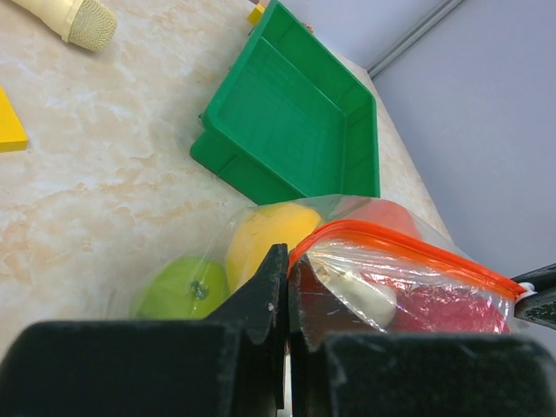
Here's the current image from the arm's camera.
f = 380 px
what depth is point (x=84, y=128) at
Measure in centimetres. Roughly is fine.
roughly 32 centimetres
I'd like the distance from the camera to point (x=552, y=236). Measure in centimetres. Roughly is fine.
roughly 68 centimetres
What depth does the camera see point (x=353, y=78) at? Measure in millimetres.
roughly 658 millimetres
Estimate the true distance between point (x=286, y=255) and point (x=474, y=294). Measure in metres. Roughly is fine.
roughly 0.12 metres
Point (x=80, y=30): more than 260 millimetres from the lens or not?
yes
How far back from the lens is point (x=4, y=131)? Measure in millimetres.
roughly 265 millimetres
